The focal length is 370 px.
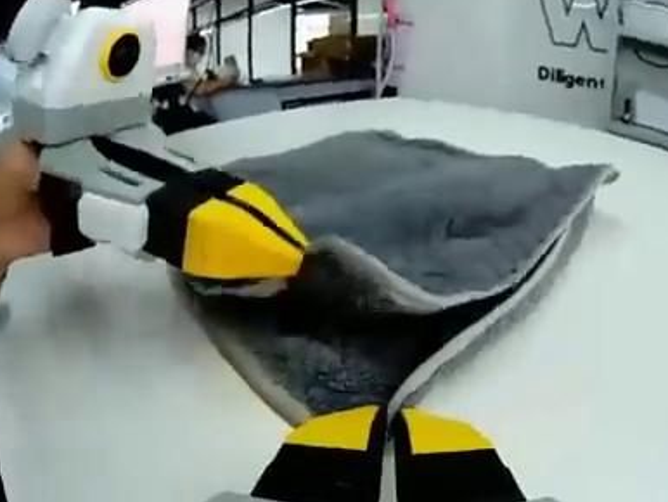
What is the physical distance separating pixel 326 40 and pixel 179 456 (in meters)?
3.635

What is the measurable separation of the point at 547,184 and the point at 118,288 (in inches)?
12.15

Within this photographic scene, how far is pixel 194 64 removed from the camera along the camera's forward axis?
8.497 feet

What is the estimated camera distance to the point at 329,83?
2480mm

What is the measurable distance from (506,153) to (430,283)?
37.5 centimetres

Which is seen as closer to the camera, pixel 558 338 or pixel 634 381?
pixel 634 381

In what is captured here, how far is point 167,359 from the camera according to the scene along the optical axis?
0.151m

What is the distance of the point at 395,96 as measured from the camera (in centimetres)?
278.2

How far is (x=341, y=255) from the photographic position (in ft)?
0.439

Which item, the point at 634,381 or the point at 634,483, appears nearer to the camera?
the point at 634,483

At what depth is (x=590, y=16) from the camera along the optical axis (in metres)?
1.659

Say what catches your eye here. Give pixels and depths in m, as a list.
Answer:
- grey towel (412,218): 0.221 m

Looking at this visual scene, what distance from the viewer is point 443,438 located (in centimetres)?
8.4

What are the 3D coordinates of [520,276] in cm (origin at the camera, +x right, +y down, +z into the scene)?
(9.5, 1.3, 17.1)

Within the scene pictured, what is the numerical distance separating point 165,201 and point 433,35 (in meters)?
2.910

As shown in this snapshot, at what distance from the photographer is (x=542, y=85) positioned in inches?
83.91

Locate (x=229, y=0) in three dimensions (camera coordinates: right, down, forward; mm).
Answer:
(-1844, -4034, 4793)

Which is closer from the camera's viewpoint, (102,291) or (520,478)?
(520,478)
